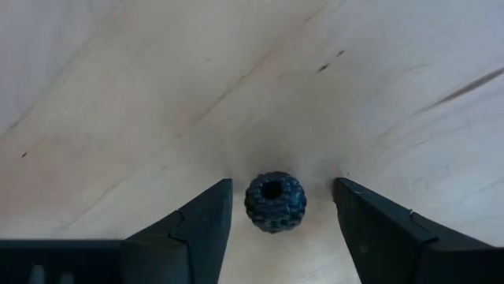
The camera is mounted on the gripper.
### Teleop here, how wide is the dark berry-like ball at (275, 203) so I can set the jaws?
Probably around 2.4 centimeters.

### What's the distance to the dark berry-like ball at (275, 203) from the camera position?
Close to 9.5 centimeters.

